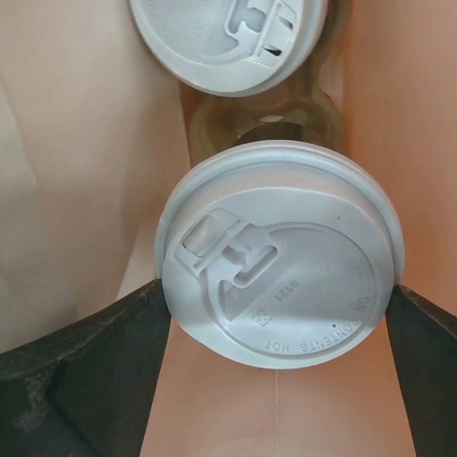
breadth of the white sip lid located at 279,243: 8 centimetres.
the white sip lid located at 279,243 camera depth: 13 centimetres.
